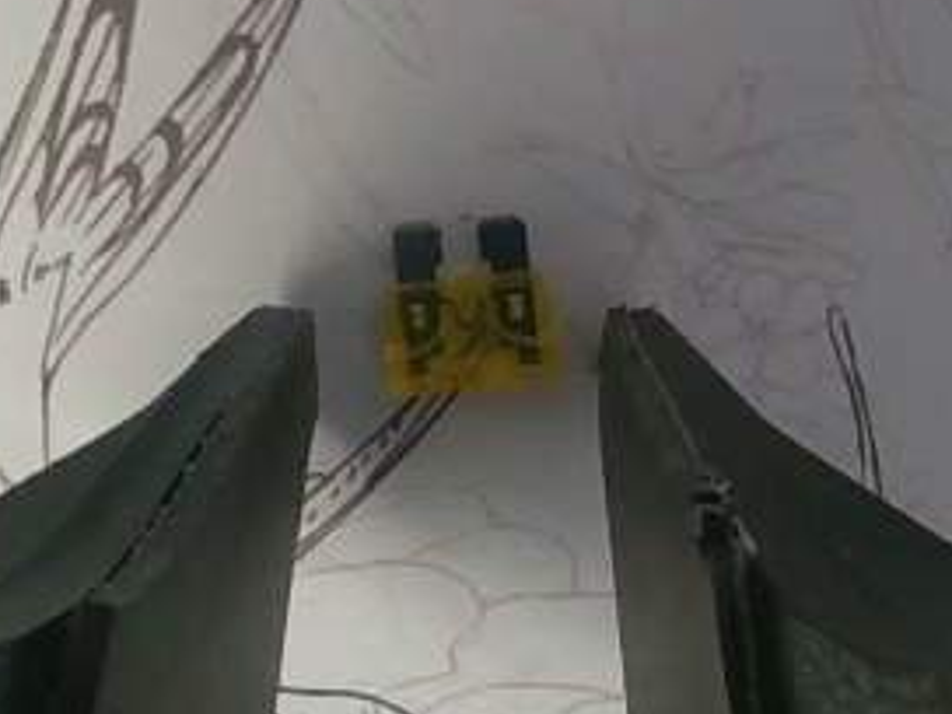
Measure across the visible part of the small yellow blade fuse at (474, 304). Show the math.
Actual size ≈ 1.8 cm
Endpoints: (386, 311), (550, 299)
Size in the image = √((550 − 386)² + (311 − 299)²) = 164 px
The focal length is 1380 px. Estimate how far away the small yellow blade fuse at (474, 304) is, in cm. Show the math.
Depth = focal length × actual size ÷ size in the image = 1380 × 1.8 ÷ 164 = 15.1 cm
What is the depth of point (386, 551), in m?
0.161
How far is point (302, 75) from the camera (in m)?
0.144
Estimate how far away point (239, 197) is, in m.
0.148
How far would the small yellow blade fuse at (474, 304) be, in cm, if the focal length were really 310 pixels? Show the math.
Depth = focal length × actual size ÷ size in the image = 310 × 1.8 ÷ 164 = 3.4 cm
